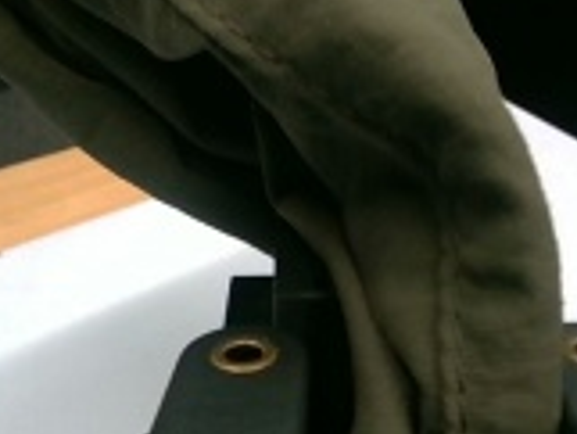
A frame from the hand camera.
<question>How much distance separates the camera from the spot at (213,295)?</question>
<answer>Around 16.5in.</answer>
<question>Tell me how far into the scene the spot at (410,184) sits, measured from the camera.</question>
<answer>Around 2.9in.</answer>
<question>Is the camera closer to the spot at (26,242) than to the spot at (252,5)?</question>
<answer>No.</answer>
<question>Now determine: the spot at (120,367) or the spot at (553,188), which is farther from the camera?</question>
<answer>The spot at (553,188).</answer>
<question>What is the distance between the camera and the spot at (510,256)?</question>
<answer>Around 2.7in.</answer>
